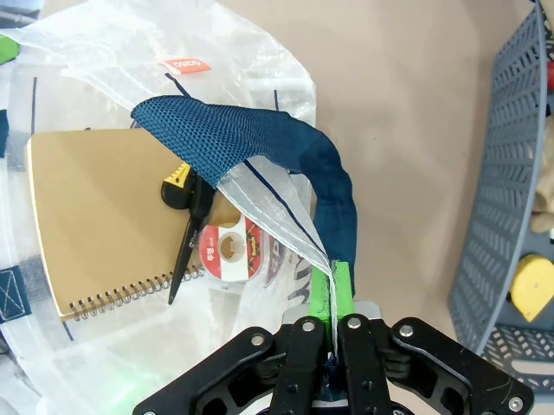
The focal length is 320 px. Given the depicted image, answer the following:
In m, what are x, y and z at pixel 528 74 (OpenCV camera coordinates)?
(0.146, -0.081, 0.122)

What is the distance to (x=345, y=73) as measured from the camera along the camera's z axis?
0.728 feet

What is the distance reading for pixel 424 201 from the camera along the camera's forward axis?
0.218 metres

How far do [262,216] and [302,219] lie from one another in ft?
0.066

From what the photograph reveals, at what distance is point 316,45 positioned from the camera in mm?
225

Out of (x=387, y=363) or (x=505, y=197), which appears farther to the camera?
(x=505, y=197)

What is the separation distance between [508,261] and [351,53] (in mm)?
185

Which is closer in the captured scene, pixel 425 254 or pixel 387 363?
pixel 387 363

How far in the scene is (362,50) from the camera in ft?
0.705

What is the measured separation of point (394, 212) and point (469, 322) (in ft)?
0.325

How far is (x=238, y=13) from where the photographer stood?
0.783ft

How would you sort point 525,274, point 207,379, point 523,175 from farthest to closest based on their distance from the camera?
point 525,274
point 523,175
point 207,379

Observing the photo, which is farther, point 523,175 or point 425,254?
point 425,254

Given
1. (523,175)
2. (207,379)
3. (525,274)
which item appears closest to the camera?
(207,379)

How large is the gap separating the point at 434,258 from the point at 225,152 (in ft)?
0.617

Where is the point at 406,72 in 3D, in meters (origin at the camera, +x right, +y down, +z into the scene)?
(0.102, -0.110, 0.207)

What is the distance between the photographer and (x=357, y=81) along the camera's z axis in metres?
0.220

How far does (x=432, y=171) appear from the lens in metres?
0.213

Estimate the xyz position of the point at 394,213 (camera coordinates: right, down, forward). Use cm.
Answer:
(9.2, -0.2, 22.6)

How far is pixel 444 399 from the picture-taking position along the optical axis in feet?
0.255

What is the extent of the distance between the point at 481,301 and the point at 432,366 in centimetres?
10.4

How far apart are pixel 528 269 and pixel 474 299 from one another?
0.200 ft

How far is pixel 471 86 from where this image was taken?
19.3 centimetres
